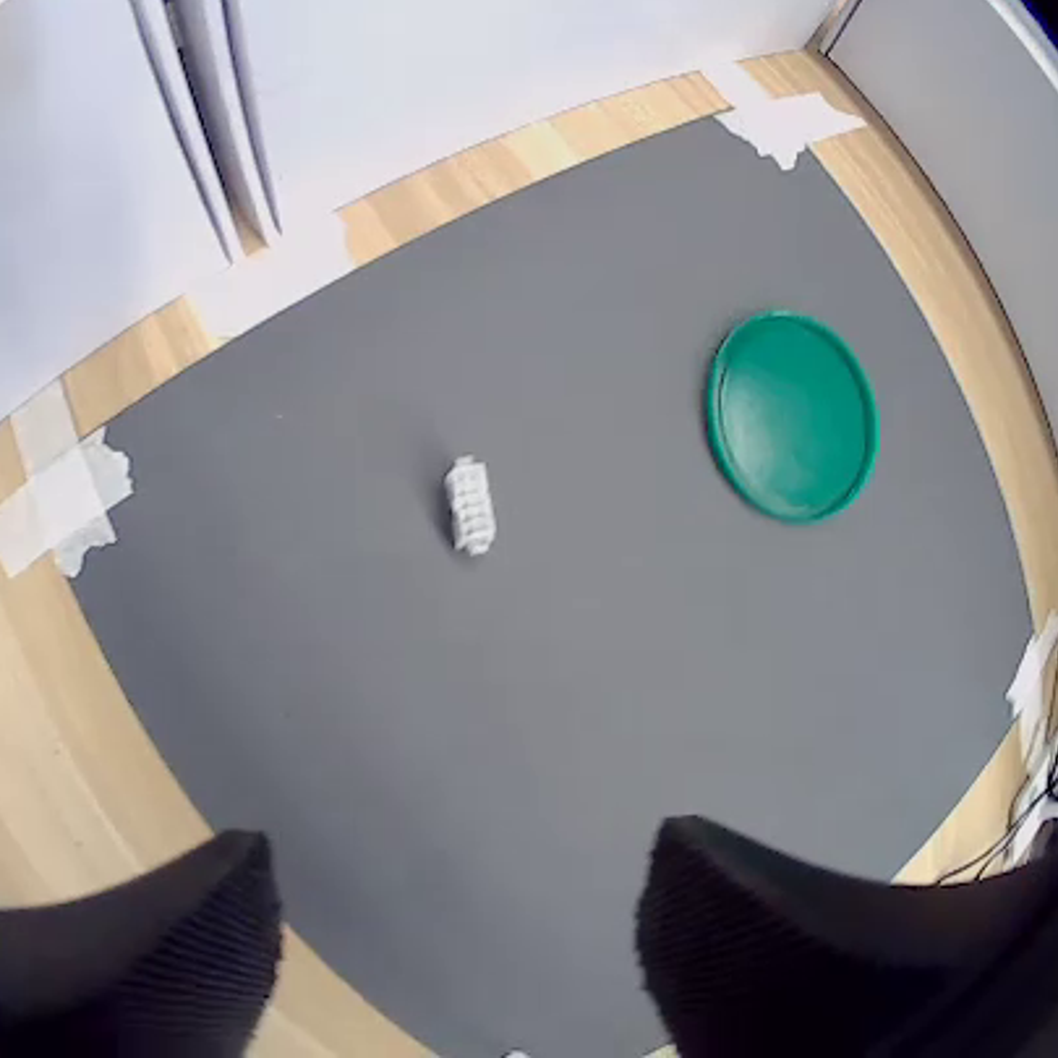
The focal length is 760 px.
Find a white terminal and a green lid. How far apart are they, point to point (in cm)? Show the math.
White terminal: at (471, 505), depth ~ 23.4 cm
Green lid: at (792, 414), depth ~ 26.7 cm
Gap in the image plane ~ 13.3 cm
Depth gap = 26.7 - 23.4 = 3.3 cm
Total distance = sqrt(gap in the image plane**2 + depth gap**2) = sqrt(13.3**2 + 3.3**2) = 13.7 cm
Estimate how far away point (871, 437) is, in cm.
26.4
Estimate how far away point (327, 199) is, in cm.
26.6
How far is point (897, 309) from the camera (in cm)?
28.8
